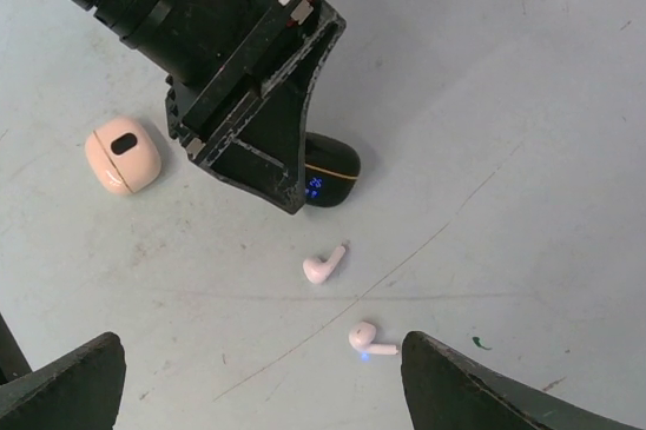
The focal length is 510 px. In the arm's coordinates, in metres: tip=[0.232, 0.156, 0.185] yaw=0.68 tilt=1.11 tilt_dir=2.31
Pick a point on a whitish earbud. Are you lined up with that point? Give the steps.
Whitish earbud: at (363, 332)
Going straight down, the gripper lands at: (297, 370)
Offset right in the picture ≈ 0.042 m
Offset up in the picture ≈ 0.022 m
Picture right, in the arm's axes = (cos(yaw), sin(yaw)) = (cos(0.68), sin(0.68)) = (0.778, 0.629)
Picture up, in the arm's axes = (-sin(yaw), cos(yaw)) = (-0.629, 0.778)
Move = offset right × picture right + offset up × picture up = 0.042 × (0.778, 0.629) + 0.022 × (-0.629, 0.778) = (0.019, 0.044) m
New position = tip + move = (0.232, 0.156) + (0.019, 0.044) = (0.251, 0.200) m
Distance to move = √(0.019² + 0.044²) = 0.048 m
Lined up (within 0.02 m)? 0.048 ≥ 0.02, so no
